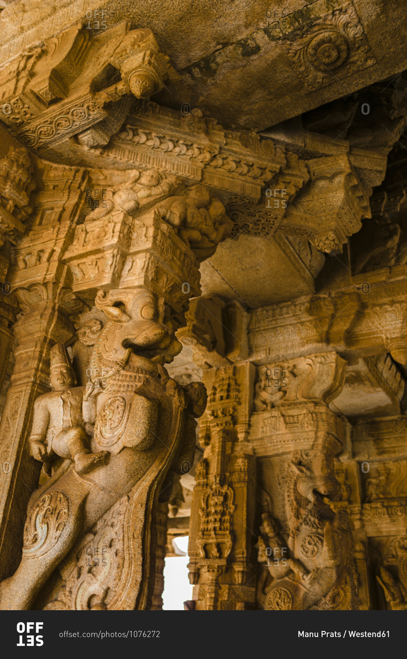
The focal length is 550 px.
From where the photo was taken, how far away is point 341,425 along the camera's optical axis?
5.82 metres

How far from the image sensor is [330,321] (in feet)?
19.8

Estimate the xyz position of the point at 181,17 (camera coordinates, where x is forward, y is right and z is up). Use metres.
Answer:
(3.42, -0.14, 1.94)

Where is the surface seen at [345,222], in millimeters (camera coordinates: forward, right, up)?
(4484, 1164, 876)

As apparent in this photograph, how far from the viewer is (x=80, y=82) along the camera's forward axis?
11.6ft

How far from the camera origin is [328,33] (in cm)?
340

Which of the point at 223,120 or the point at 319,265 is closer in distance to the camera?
the point at 223,120

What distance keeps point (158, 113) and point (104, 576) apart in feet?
9.81

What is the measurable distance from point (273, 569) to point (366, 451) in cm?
397

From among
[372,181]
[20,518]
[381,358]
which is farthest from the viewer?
[381,358]

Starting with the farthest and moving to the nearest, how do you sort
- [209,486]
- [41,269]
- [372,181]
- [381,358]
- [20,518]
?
1. [381,358]
2. [209,486]
3. [372,181]
4. [41,269]
5. [20,518]

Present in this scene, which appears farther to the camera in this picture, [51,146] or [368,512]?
[368,512]

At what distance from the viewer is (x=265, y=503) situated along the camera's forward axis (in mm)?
5520

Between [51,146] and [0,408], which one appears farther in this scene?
[0,408]

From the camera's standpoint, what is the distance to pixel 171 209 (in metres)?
3.63

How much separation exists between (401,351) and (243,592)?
279 centimetres

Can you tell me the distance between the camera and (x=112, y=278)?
3369 mm

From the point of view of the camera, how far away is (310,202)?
14.6 feet

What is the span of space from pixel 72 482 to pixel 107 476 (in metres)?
0.21

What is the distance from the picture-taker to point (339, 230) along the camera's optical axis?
14.7 ft

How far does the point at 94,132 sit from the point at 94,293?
3.51 ft

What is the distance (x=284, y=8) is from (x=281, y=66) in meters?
0.38

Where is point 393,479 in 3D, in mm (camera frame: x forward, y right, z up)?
(8273, 2871, -2260)
